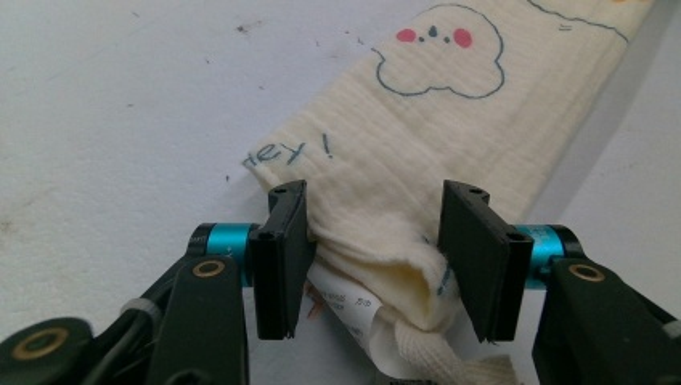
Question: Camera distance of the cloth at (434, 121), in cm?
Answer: 11.7 centimeters

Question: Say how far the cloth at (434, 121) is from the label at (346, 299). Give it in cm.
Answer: 6.6 centimeters

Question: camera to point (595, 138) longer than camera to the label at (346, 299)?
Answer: yes

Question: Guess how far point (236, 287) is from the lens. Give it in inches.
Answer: 2.4 inches

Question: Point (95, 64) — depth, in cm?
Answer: 15.8 centimeters

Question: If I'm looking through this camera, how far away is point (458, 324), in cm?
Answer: 9.0 centimeters

